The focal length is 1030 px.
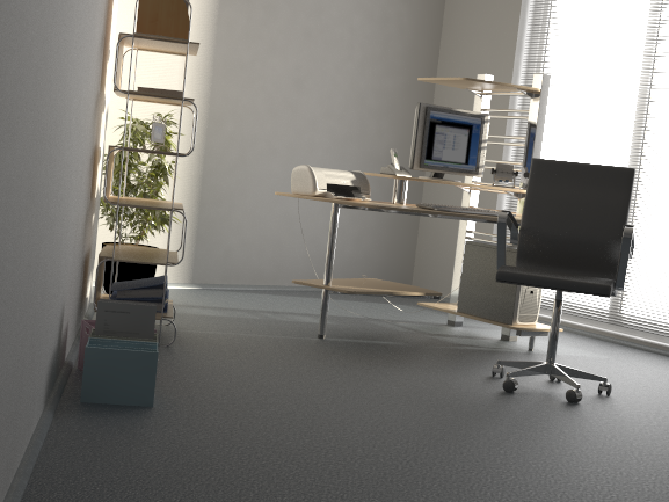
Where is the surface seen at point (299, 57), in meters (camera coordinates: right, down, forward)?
(-0.24, -1.34, 7.13)

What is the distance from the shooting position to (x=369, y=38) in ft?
24.5

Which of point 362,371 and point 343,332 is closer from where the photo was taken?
point 362,371

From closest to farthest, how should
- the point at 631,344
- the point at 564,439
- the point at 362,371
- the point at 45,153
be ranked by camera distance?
the point at 45,153
the point at 564,439
the point at 362,371
the point at 631,344

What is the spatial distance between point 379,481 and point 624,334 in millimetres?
3926

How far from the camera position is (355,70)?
24.4ft

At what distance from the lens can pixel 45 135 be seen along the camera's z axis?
258 cm

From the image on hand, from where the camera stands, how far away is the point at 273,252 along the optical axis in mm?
7206

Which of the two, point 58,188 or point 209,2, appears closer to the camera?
point 58,188

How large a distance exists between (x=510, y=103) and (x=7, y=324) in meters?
5.58

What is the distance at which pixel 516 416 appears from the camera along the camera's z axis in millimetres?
4030

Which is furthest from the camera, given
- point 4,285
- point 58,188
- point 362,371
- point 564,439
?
point 362,371

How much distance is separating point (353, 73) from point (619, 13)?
1.90 meters

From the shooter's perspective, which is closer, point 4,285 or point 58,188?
point 4,285

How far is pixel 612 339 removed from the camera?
645 cm

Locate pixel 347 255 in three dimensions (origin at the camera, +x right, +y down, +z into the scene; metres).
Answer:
(0.09, 0.03, 7.60)

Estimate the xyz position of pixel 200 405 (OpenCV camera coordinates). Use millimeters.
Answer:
(-479, 549, 3658)

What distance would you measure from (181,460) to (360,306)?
155 inches

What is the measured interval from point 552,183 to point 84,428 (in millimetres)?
2623

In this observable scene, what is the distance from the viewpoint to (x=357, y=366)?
15.4ft

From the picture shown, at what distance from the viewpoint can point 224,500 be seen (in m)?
2.67

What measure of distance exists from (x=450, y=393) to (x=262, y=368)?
81 centimetres

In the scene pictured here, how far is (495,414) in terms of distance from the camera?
4.03 metres
